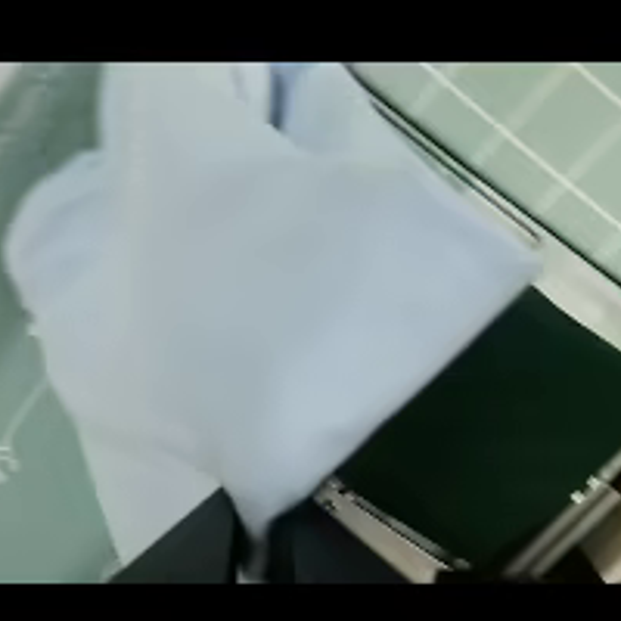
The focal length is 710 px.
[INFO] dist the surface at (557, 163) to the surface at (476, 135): 5.3 cm
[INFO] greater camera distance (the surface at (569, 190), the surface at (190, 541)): the surface at (569, 190)
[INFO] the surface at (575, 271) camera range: 46.8 cm
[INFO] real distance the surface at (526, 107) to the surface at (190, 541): 38.7 cm
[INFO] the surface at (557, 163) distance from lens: 46.1 cm
